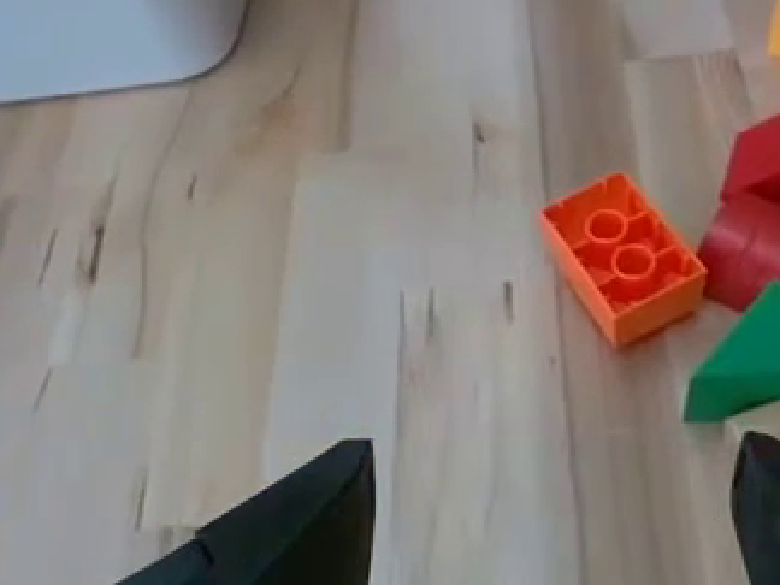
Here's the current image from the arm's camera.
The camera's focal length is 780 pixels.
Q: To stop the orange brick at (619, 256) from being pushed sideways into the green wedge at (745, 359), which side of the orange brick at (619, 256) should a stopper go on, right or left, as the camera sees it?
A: Right.
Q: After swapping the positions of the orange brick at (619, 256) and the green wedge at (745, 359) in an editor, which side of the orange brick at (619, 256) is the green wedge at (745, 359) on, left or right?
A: Left.
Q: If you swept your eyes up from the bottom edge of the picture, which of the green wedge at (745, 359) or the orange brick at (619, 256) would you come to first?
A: The green wedge.
